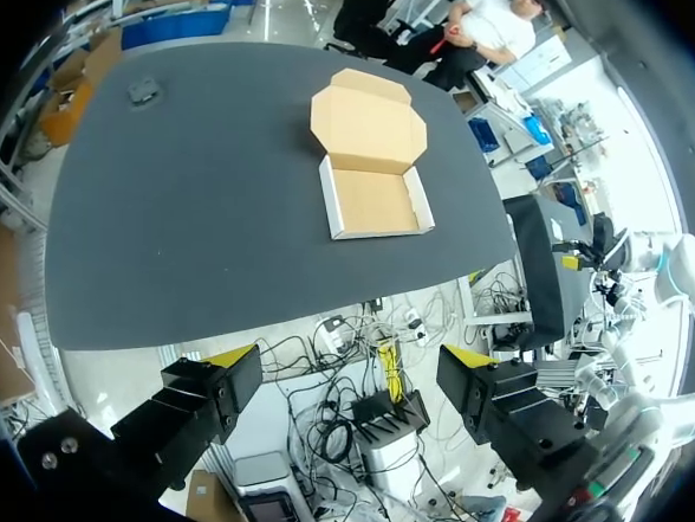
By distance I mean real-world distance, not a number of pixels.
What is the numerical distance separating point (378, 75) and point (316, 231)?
1.880 ft

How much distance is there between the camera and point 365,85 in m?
0.390

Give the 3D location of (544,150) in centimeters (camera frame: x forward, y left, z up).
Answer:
(242.4, -275.8, 155.9)

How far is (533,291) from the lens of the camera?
3.218 feet

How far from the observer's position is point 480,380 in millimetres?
68

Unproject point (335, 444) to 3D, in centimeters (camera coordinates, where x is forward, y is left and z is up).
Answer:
(89.8, 5.8, -82.3)

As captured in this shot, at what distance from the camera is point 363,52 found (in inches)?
52.66

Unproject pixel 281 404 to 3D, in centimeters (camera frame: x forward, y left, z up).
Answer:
(88.9, 27.4, -59.4)

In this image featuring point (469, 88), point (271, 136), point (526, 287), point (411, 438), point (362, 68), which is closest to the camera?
point (271, 136)

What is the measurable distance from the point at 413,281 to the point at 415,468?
97.5cm

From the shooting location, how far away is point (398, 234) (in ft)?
1.514

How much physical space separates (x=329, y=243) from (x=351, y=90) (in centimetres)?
29.4

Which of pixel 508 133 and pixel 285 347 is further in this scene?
pixel 508 133

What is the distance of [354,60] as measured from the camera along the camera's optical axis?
575 millimetres

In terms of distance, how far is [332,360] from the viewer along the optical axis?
108.9cm

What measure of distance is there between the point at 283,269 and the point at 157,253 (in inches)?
7.77

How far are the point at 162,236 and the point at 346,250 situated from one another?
11.81 inches

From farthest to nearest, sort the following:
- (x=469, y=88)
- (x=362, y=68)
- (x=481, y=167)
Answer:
1. (x=469, y=88)
2. (x=481, y=167)
3. (x=362, y=68)

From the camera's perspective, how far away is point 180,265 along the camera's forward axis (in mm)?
298

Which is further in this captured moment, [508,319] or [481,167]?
[508,319]

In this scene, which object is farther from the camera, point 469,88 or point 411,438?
point 469,88

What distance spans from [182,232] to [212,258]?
2.50 inches

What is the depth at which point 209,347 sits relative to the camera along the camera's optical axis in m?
0.899
